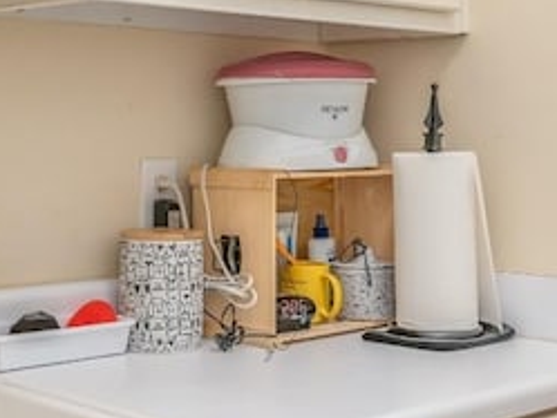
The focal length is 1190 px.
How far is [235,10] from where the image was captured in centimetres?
163

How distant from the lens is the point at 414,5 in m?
1.88

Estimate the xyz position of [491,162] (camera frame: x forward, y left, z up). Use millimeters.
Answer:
(1987, -349, 79)

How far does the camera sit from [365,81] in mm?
1957

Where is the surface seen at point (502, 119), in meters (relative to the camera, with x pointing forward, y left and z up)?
(1.97, -0.36, 0.15)

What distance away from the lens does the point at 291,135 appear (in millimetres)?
1878

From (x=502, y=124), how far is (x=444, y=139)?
12 centimetres

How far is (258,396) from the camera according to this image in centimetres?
146

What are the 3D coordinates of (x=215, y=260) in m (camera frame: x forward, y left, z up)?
(1.87, 0.10, -0.08)

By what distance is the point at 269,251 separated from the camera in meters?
1.81

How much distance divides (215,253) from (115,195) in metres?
0.18

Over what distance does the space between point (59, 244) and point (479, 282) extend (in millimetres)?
674

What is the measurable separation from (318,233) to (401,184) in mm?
190

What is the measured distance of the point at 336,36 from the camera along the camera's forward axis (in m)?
2.13

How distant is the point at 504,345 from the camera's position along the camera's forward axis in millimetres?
1866

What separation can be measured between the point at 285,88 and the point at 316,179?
7.4 inches

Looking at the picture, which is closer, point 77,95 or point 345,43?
point 77,95

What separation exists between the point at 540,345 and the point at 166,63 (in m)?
0.73

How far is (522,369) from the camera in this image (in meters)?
1.68
